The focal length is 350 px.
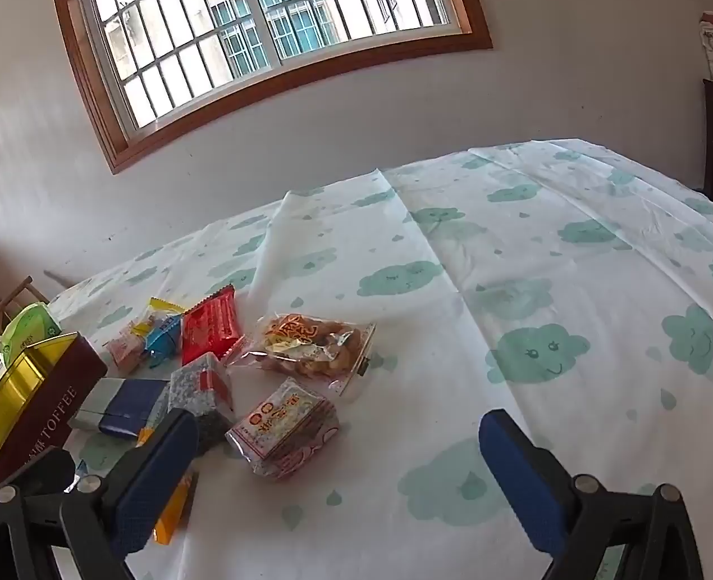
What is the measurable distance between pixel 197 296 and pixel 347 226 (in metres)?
0.190

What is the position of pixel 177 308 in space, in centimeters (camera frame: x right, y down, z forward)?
(-19.1, 1.8, 33.5)

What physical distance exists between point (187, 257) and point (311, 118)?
82.4 centimetres

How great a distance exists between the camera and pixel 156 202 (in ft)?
3.933

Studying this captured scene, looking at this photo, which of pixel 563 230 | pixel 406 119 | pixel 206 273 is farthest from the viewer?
pixel 406 119

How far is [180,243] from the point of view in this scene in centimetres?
58.0

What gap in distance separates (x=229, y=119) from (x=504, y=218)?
109.5cm

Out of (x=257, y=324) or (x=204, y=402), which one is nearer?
(x=204, y=402)

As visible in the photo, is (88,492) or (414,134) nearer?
(88,492)

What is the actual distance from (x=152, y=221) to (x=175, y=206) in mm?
137

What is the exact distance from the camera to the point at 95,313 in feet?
1.433

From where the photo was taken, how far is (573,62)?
94.5cm

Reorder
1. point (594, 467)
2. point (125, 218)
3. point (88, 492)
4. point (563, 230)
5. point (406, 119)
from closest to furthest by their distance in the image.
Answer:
point (88, 492), point (594, 467), point (563, 230), point (406, 119), point (125, 218)

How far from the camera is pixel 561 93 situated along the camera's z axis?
3.351 ft

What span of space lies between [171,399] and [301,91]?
3.722ft

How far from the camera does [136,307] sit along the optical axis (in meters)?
0.397

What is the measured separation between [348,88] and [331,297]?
102.8 cm

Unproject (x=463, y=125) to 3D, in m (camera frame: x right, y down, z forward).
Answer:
(0.393, -0.598, 1.113)

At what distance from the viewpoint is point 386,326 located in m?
0.234

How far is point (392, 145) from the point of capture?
3.769ft

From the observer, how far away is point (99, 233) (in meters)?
1.242

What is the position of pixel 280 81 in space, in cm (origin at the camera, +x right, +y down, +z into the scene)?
(-24.7, -71.8, 101.0)

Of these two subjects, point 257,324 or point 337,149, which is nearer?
point 257,324
